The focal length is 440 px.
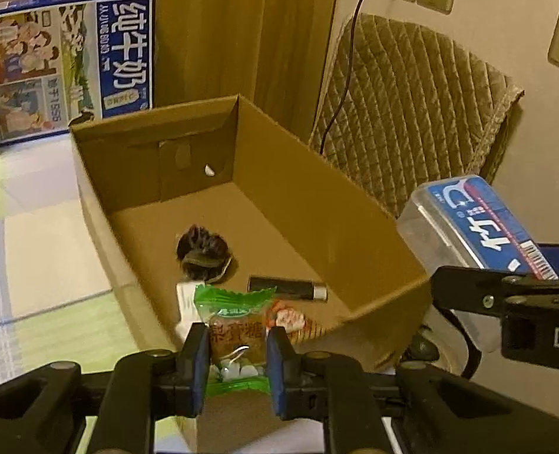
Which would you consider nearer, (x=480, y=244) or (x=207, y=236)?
(x=480, y=244)

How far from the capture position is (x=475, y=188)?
212 mm

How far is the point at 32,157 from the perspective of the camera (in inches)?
23.15

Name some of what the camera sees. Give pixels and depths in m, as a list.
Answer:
- box (252, 207): 0.562 m
- snack (234, 325): 0.149 m

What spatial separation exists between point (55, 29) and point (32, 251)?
1.112 feet

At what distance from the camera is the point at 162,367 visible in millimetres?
102

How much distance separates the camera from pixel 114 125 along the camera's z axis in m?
0.446

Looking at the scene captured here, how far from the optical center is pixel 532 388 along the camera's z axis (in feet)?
2.501

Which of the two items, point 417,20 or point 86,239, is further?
point 417,20

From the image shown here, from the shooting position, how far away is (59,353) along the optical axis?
0.358 meters

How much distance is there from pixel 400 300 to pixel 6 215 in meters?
0.476

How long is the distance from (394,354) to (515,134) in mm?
525

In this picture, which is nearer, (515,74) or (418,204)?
(418,204)

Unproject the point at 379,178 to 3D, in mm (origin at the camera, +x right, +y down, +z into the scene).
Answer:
(205, -99, 883)

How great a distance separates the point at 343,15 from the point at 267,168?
24.10 inches

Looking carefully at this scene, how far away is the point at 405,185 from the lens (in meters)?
0.830

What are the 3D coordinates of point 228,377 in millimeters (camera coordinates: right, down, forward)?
(-16, 50, 140)

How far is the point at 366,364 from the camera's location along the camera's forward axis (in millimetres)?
348
